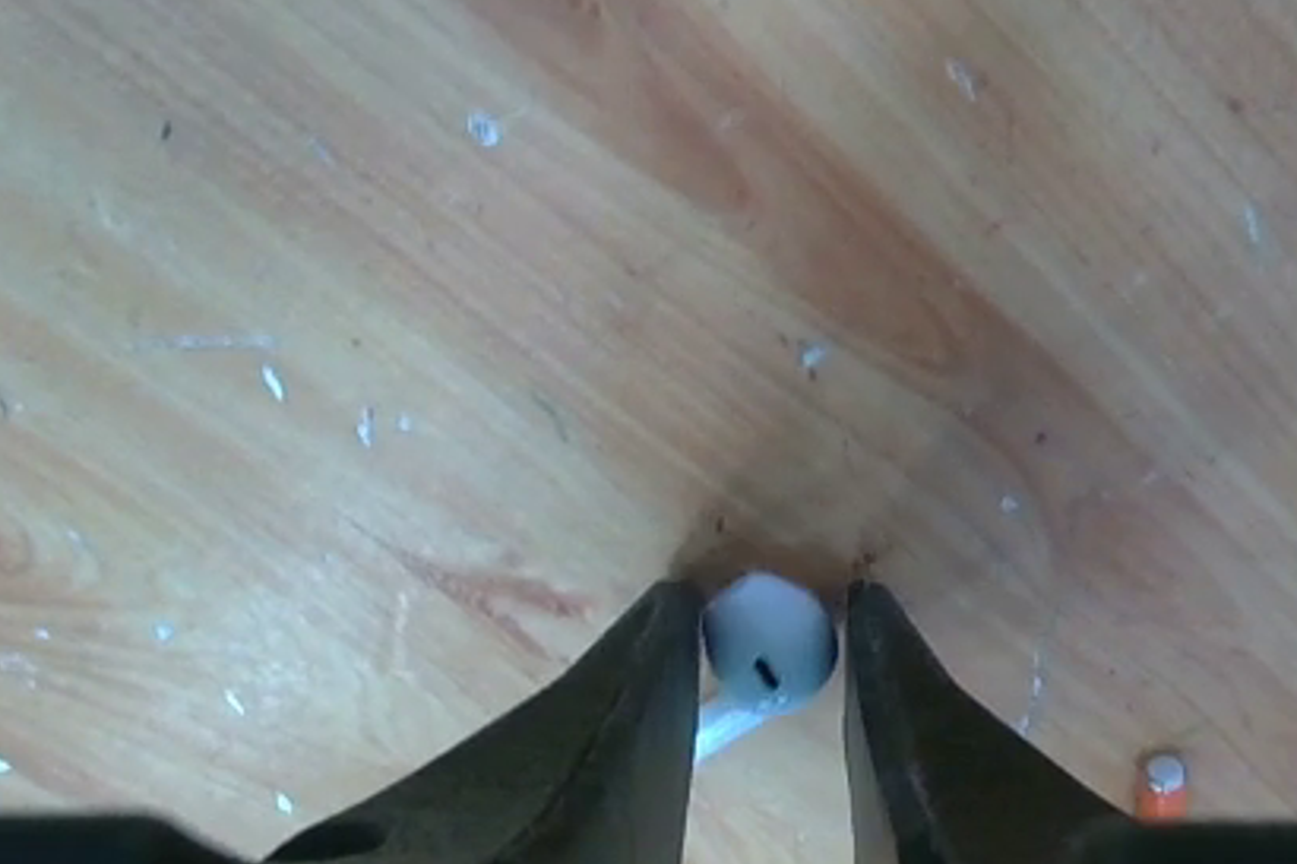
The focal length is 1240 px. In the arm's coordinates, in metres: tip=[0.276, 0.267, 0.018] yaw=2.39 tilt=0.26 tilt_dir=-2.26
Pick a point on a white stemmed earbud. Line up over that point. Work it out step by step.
White stemmed earbud: pixel (773, 644)
Spot straight below the gripper: (769, 615)
Offset right in the image ≈ 0.001 m
Offset up in the image ≈ -0.002 m
Image right, in the arm's axes = (cos(yaw), sin(yaw)) = (cos(2.39), sin(2.39)) = (-0.731, 0.683)
Image up, in the arm's axes = (-sin(yaw), cos(yaw)) = (-0.683, -0.731)
Move = offset right × image right + offset up × image up = 0.001 × (-0.731, 0.683) + (-0.002) × (-0.683, -0.731) = (0.001, 0.002) m
Target = tip + move = (0.276, 0.267) + (0.001, 0.002) = (0.277, 0.269) m
Distance to move = √(0.001² + 0.002²) = 0.002 m
Already lined up (within 0.02 m)? 0.002 < 0.02, so yes
